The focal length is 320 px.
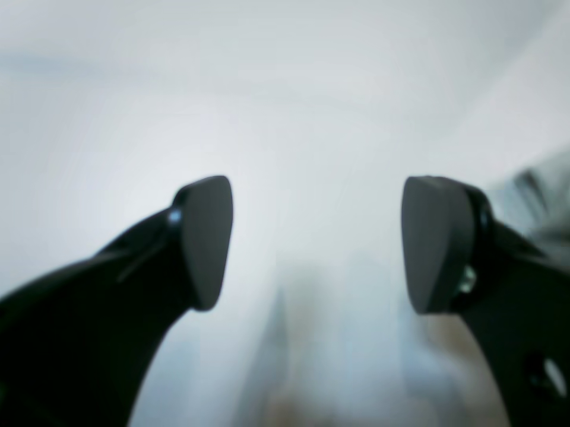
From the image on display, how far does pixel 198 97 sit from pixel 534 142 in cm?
23.4

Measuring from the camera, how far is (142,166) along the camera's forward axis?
21.0 centimetres

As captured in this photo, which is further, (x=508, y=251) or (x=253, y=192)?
(x=253, y=192)

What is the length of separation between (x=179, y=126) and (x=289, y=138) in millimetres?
71

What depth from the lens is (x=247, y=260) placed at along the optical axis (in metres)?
0.19

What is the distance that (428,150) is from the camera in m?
0.21

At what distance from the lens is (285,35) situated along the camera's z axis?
23.8cm

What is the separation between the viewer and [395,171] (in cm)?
20.5

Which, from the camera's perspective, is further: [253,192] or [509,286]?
[253,192]

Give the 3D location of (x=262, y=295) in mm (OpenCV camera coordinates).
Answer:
(-12, 47, 187)

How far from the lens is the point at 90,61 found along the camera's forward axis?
233 mm

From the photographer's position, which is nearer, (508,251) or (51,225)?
(508,251)

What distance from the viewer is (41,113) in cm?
22.2

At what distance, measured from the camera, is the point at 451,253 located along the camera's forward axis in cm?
7.1

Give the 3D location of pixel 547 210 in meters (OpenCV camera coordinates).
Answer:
(0.166, -0.002, 0.186)

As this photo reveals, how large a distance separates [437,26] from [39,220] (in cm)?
30.3

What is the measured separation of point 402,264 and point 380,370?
2.42 inches

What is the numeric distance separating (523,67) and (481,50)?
35 millimetres

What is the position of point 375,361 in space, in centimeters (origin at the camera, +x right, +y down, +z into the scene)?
(5.1, 8.3, 17.4)

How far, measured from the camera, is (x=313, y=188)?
20.4 centimetres
